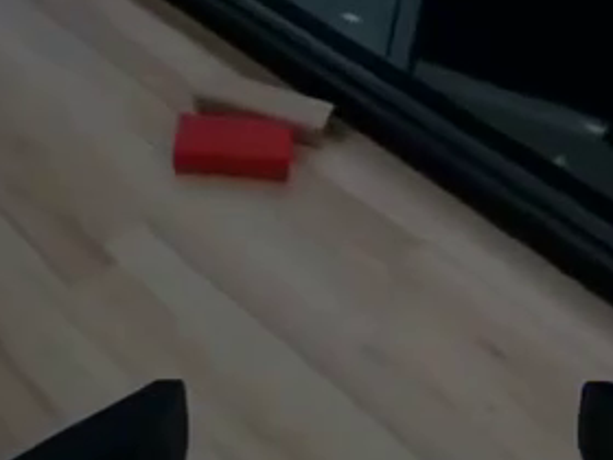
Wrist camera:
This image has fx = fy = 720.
The maximum extent of the red block seen at (224, 143) is roughly 2.4 in.
The image puts the red block seen at (224, 143) at a depth of 14.6 in.
